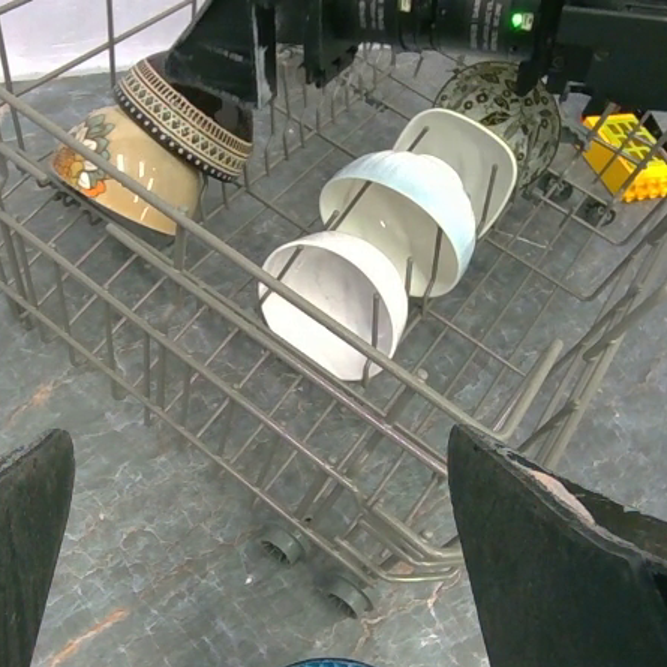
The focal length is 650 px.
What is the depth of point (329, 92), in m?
0.706
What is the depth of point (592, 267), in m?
0.623
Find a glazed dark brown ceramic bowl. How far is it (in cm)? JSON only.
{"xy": [197, 123], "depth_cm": 45.8}
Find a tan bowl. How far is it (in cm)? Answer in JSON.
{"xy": [108, 134], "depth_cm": 44.2}
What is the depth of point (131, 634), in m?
0.399
